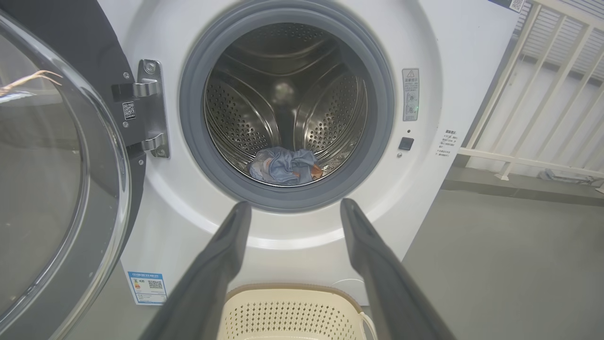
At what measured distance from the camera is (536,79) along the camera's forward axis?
127.9cm

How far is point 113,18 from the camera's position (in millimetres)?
252

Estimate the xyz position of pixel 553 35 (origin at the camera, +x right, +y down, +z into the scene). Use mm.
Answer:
(1363, -800, 1149)

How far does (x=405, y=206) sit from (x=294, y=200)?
8.39 inches

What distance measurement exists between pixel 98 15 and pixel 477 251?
1227mm

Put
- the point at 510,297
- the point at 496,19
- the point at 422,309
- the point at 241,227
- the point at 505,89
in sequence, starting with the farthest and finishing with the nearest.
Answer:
the point at 505,89 > the point at 510,297 > the point at 496,19 > the point at 241,227 > the point at 422,309

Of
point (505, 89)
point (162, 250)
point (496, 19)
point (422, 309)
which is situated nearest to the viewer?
point (422, 309)

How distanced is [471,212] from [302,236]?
45.52 inches

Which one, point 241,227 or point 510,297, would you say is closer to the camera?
point 241,227

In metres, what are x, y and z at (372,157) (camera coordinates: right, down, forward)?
(0.120, -0.042, 0.400)

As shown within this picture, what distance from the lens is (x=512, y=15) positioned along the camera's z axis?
297 millimetres

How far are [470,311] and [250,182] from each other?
728 millimetres

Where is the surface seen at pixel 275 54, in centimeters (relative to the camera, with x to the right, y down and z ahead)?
(-7.4, -33.9, 60.6)

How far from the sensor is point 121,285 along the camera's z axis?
21.07 inches

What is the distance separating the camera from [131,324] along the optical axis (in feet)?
1.559

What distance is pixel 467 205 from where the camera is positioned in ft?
4.144

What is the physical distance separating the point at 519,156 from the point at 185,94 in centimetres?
200.7

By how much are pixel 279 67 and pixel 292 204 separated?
1.333ft

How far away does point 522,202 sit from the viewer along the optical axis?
142.4 centimetres

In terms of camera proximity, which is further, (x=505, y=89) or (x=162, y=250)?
(x=505, y=89)

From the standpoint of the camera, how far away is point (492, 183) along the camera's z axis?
4.744ft

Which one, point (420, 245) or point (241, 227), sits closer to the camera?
point (241, 227)

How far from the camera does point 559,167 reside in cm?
156.4
